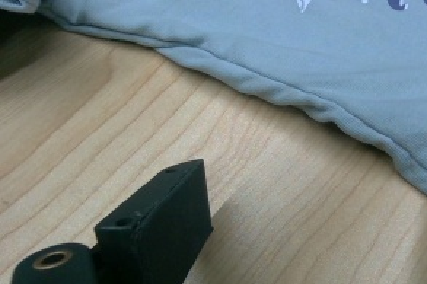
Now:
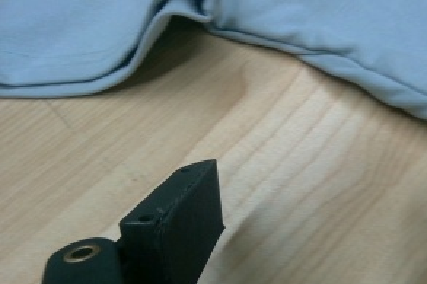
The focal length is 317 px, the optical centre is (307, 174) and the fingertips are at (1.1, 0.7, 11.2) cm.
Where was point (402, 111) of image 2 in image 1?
[257, 97]
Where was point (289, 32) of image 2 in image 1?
[140, 24]
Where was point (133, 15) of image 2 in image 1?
out of view
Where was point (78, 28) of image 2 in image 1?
out of view
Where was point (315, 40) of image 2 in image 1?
[167, 31]
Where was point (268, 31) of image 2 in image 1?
[121, 23]
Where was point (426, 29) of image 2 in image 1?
[288, 16]
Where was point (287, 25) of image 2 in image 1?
[141, 17]
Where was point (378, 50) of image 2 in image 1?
[231, 38]
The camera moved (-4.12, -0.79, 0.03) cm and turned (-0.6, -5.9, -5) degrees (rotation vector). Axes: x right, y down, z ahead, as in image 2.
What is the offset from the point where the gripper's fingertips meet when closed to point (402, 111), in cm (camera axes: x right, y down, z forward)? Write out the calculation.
In image 1: (257, 97)
Lens distortion: small
With the camera's turn undone = (257, 97) rotated by (0.6, 5.9, 5) degrees = (297, 92)
Parallax in x = 297 − 402 = -105 px
Pixels from centre = 297 − 307 = -10 px
Depth = (focal length × move right − pixels from centre × move ahead) / parallax = (317 × (-4.12) − (-10) × 0.03) / (-105) = (-1306.04 − (-0.3)) / (-105) = -1305.74 / (-105) = 12.4 cm
Right of the camera = (x − centre x) × depth / focal length = (402 − 307) × 12.4 / 317 = 3.7 cm
Down from the camera = (y − centre y) × depth / focal length = (111 − 174) × 12.4 / 317 = -2.5 cm
Offset = (right, down, depth) − fingertips = (3.7, -2.5, 12.4) − (1.1, 0.7, 11.2) = (2.6, -3.2, 1.2) cm
Between the fingers? no
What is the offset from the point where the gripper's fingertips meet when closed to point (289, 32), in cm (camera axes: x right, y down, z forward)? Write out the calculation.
In image 1: (140, 24)
Lens distortion: small
With the camera's turn undone = (140, 24) rotated by (0.6, 5.9, 5) degrees = (192, 15)
Parallax in x = 192 − 289 = -97 px
Pixels from centre = 192 − 307 = -115 px
Depth = (focal length × move right − pixels from centre × move ahead) / parallax = (317 × (-4.12) − (-115) × 0.03) / (-97) = (-1306.04 − (-3.45)) / (-97) = -1302.59 / (-97) = 13.4 cm
Right of the camera = (x − centre x) × depth / focal length = (289 − 307) × 13.4 / 317 = -0.8 cm
Down from the camera = (y − centre y) × depth / focal length = (32 − 174) × 13.4 / 317 = -6.0 cm
Offset = (right, down, depth) − fingertips = (-0.8, -6.0, 13.4) − (1.1, 0.7, 11.2) = (-1.9, -6.7, 2.2) cm
Between the fingers? no
